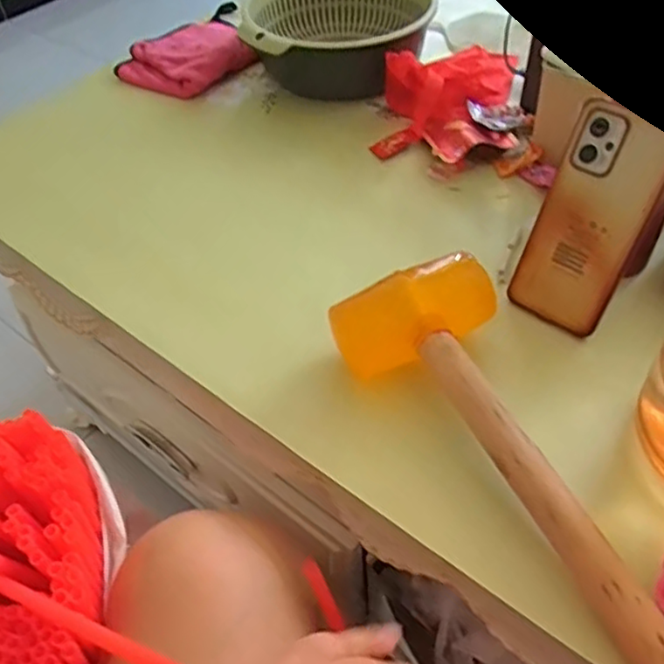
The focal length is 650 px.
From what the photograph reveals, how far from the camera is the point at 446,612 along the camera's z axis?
0.578 m

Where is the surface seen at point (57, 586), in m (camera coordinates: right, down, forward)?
(-0.161, 0.149, 0.380)

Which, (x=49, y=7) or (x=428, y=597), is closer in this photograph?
(x=428, y=597)

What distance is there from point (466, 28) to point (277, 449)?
696 mm

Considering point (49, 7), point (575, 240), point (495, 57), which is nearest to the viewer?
point (575, 240)

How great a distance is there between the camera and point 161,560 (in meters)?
0.399

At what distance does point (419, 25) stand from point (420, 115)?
134mm

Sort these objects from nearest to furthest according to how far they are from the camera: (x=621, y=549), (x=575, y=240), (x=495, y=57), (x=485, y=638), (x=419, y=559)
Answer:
1. (x=621, y=549)
2. (x=419, y=559)
3. (x=575, y=240)
4. (x=485, y=638)
5. (x=495, y=57)

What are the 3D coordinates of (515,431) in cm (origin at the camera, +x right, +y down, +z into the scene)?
(11.6, 6.3, 41.0)

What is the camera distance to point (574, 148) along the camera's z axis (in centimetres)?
47.8

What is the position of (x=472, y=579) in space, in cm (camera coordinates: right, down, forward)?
(9.0, 15.9, 41.6)

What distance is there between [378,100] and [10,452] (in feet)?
1.849

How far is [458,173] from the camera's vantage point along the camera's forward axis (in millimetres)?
666

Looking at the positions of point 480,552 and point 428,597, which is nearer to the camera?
point 480,552

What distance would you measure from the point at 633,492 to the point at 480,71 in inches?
20.44

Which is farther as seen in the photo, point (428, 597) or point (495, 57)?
point (495, 57)

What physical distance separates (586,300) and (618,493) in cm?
15.0

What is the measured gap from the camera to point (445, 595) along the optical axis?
0.583 meters

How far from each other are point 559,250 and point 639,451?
16.2 cm

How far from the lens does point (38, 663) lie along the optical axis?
0.359 metres

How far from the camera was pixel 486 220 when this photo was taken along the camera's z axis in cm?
61.3

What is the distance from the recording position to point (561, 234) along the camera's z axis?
0.499 m

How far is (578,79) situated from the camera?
1.944 ft
